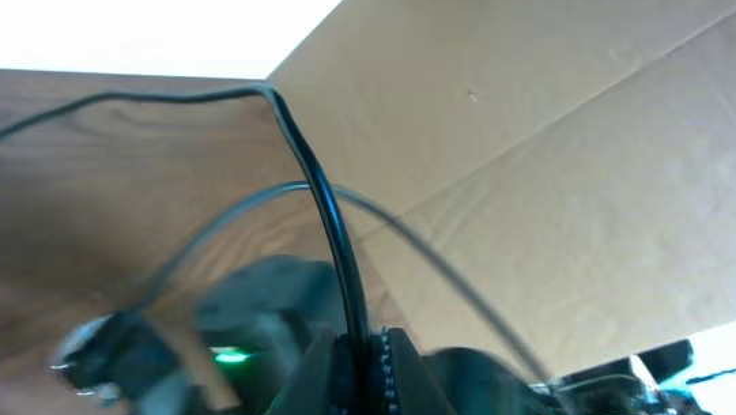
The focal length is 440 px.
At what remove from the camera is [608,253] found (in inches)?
28.68

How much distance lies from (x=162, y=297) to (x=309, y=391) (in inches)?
21.65

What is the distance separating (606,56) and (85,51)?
29.38 inches

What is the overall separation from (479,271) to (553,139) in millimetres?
275

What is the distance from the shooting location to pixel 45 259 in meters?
0.468

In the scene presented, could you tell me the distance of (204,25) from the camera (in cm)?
67.6

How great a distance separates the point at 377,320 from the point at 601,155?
491mm

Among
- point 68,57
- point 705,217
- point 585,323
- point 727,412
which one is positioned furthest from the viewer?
point 727,412

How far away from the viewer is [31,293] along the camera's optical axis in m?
0.444

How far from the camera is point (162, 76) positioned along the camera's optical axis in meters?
0.733

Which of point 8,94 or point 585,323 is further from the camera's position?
point 585,323

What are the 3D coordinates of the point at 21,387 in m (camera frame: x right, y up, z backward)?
(-0.320, -0.166, -0.404)

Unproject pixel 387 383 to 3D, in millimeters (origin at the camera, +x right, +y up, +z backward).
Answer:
(3, -30, -75)

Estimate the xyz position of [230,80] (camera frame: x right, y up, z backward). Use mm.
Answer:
(-276, 254, -877)

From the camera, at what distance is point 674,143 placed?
651 mm

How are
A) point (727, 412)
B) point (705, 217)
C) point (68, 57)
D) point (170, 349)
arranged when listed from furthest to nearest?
point (727, 412), point (705, 217), point (68, 57), point (170, 349)

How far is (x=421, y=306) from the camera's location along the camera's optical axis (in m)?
0.913

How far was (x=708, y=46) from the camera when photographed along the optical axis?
60.6cm

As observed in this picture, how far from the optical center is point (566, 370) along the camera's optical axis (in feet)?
2.656

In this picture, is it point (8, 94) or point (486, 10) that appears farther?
point (486, 10)

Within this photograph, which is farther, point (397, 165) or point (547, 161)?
point (397, 165)

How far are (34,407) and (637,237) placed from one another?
80.6 centimetres

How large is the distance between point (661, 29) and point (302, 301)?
27.00 inches
